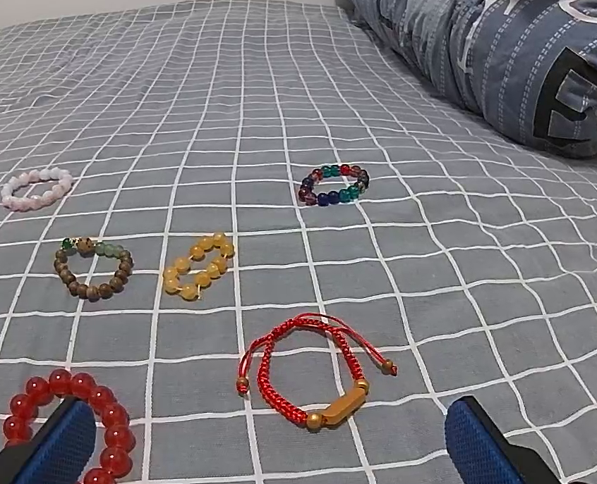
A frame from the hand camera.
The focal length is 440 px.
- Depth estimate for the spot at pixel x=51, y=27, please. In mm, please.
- Maybe 954 mm.
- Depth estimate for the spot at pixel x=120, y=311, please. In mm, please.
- Maybe 241 mm.
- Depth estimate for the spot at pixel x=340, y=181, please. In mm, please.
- Maybe 386 mm.
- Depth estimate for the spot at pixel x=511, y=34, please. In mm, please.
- Maybe 456 mm.
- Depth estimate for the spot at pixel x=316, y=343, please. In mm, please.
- Maybe 234 mm.
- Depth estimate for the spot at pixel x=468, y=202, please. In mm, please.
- Maybe 357 mm.
